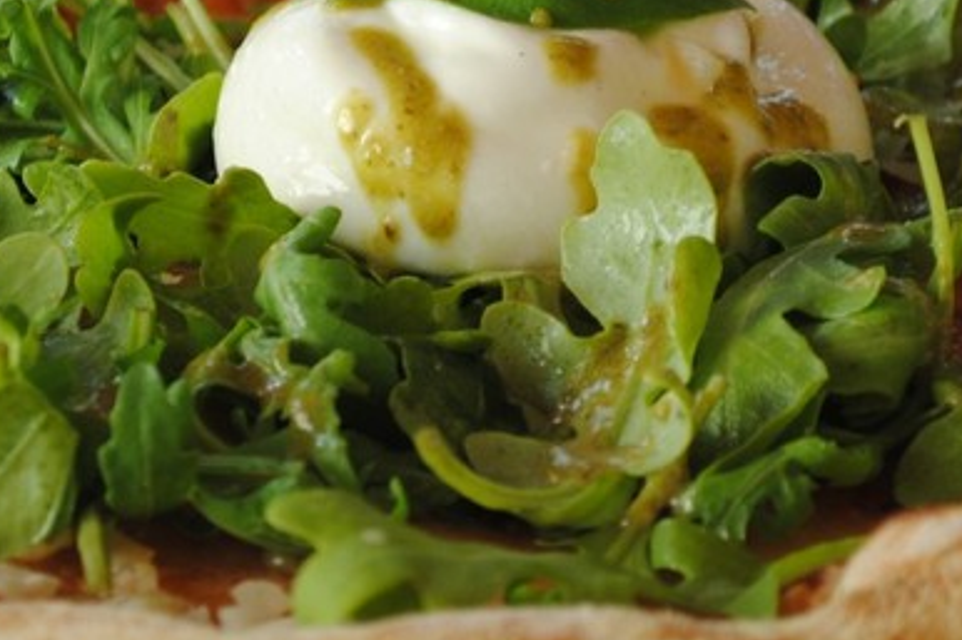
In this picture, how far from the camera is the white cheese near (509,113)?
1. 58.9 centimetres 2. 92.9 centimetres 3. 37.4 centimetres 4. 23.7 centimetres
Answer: 1
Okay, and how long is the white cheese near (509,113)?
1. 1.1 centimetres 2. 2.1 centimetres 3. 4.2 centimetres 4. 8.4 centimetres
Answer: 4
